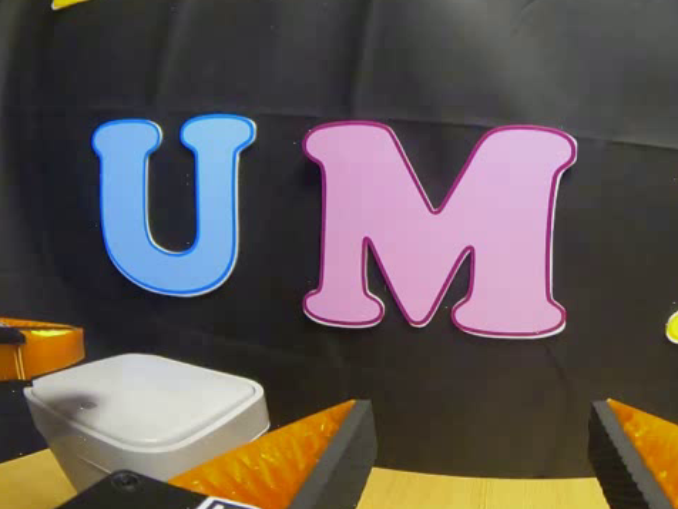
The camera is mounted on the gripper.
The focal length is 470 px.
In three-dimensional space, how far apart are the garbage bin located at (151, 409) and point (184, 327)? A rough figure will do. Answer: Approximately 34 cm
In three-dimensional space, how far apart are point (547, 206) and point (230, 414)? A rough figure will do. Answer: Approximately 44 cm
In three-dimensional space, how far apart are point (178, 4) and point (87, 294)? A rough figure will do. Answer: Approximately 57 cm
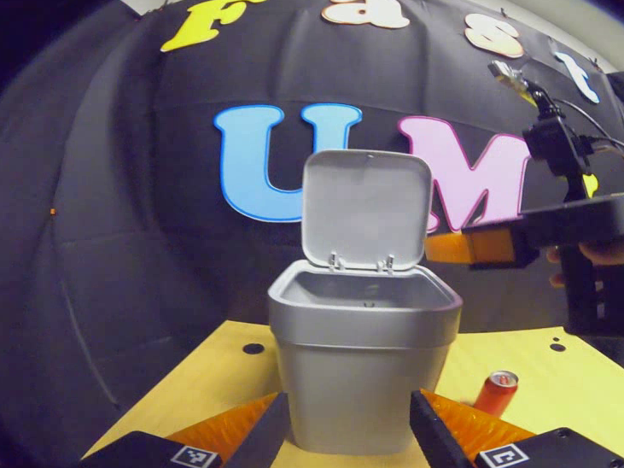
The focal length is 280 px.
In three-dimensional space, how far apart are the grey desktop bin located at (359, 379) and the red pop can located at (496, 392)? A rough figure will do. Answer: Approximately 28 cm
In three-dimensional space, how far apart are point (534, 418) and point (385, 354)? A rough figure will do. Answer: Approximately 46 cm
In three-dimensional space, how far apart are point (207, 324) and point (133, 378)? A rough figure will do. Answer: Approximately 38 cm
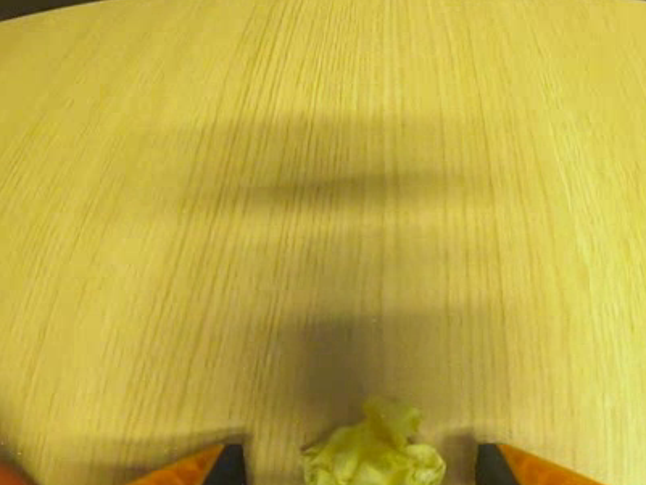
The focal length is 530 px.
In three-dimensional space, how far apart are the crumpled yellow paper ball located at (372, 471) and point (302, 219)? A rough figure will do. Answer: Approximately 11 cm
In three-dimensional space, how far apart are point (213, 313) and point (128, 21)? A rough figure will do. Answer: Approximately 25 cm
In three-dimensional space, how far apart are point (496, 458) and point (111, 258)? A rough figure will do. Answer: Approximately 17 cm
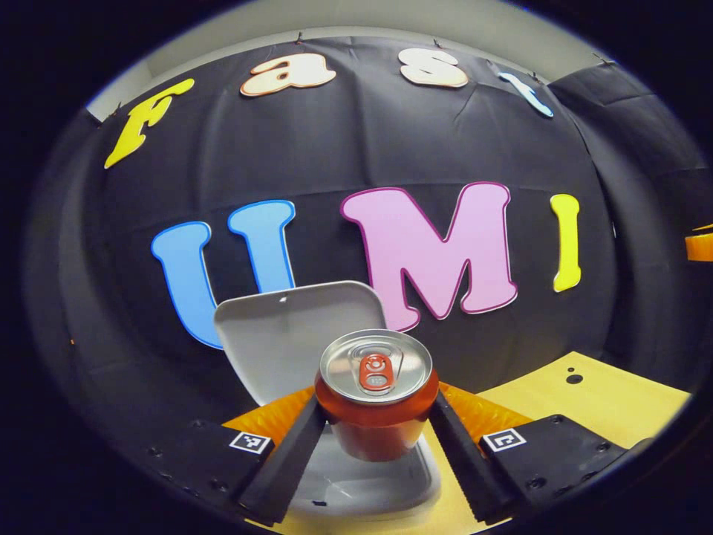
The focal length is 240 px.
In three-dimensional space, how far apart are the red pop can located at (377, 406) and point (504, 344)? A rough figure will do. Answer: Approximately 56 cm
In three-dimensional space, how far apart are point (230, 287) and point (361, 300)? A rough figure will do. Answer: Approximately 31 cm
In three-dimensional space, how far apart are point (458, 313) and point (347, 285)? A rough figure will do. Answer: Approximately 33 cm
